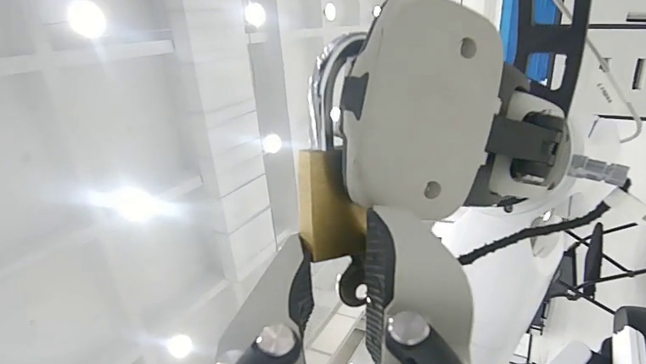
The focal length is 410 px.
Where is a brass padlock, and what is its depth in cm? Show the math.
Pixel: (331, 222)
Edges: (330, 149), (334, 257)
Size in the image = √((334 - 330)² + (257 - 149)²) = 108 px
Physical size ≈ 3.2 cm
Depth = focal length · physical size / size in the image = 410 · 3.2 / 108 = 12.1 cm
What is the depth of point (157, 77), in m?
3.293
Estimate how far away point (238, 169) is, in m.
3.989
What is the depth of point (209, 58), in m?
3.504
